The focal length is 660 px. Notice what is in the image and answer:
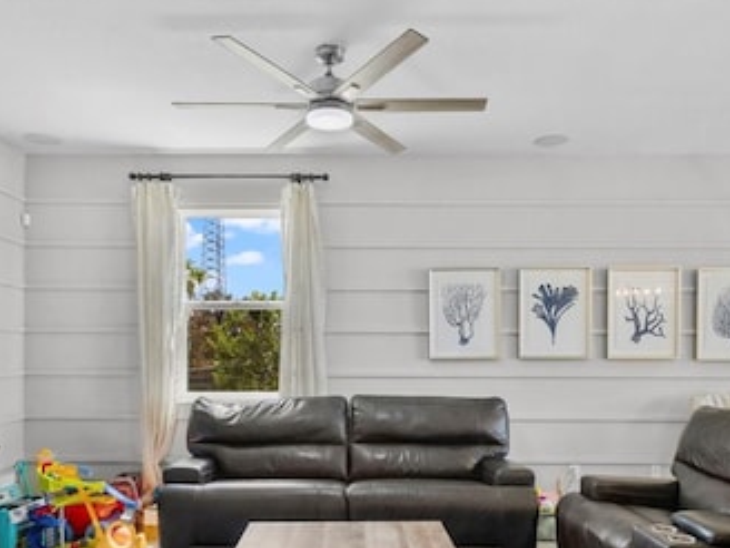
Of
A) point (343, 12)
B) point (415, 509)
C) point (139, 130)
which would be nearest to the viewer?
point (343, 12)

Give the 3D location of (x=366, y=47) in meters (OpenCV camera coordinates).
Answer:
(0.00, -1.09, 3.42)

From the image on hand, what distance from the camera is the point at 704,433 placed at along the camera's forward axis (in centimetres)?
364

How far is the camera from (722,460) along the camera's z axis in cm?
339

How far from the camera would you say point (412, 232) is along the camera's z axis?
5.24m

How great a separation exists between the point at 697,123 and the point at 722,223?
3.44 feet

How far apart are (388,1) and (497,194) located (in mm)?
2537

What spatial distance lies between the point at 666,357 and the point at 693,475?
1711 millimetres

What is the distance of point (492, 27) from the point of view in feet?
10.8

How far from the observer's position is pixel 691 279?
17.3 ft

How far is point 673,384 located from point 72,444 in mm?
4658

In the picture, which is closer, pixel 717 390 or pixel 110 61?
pixel 110 61

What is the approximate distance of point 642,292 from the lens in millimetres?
5211

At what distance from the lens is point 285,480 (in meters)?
4.14

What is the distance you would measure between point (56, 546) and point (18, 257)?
2.24m

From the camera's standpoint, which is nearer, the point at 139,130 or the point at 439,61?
the point at 439,61

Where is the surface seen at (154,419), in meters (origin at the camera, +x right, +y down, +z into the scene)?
(-1.59, 1.10, 4.82)

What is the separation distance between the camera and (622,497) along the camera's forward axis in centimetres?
362

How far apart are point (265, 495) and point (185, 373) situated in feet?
5.53

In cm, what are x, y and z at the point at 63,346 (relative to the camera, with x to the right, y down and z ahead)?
(-235, 57, 501)

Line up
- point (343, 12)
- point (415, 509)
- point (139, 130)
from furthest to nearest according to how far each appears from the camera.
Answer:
point (139, 130)
point (415, 509)
point (343, 12)

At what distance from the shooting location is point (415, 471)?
426 cm

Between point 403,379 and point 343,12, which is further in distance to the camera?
point 403,379
